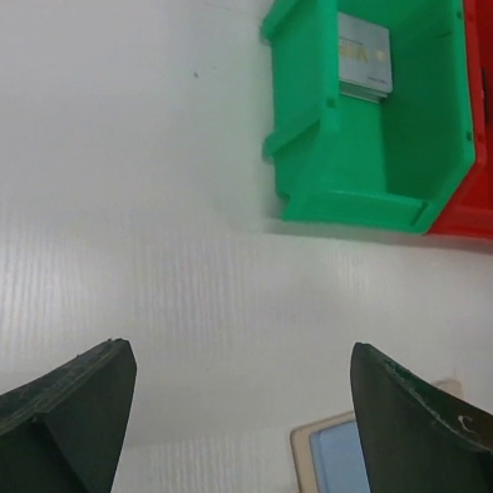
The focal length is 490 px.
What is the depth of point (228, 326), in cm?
31.5
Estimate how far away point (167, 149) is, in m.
0.309
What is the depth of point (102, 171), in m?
0.289
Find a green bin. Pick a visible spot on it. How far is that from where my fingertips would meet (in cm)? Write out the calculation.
Where the fingertips would meet: at (239, 348), depth ≈ 15.0 cm
Green bin: at (384, 163), depth ≈ 38.5 cm
Forward = object depth − fingertip depth = 38.5 − 15.0 = 23.5 cm
Right of the fingertips ≈ 10.6 cm
Down from the fingertips ≈ -11.9 cm
Distance = √(forward² + right² + down²) = √(23.5² + 10.6² + (-11.9)²) = 28.4 cm
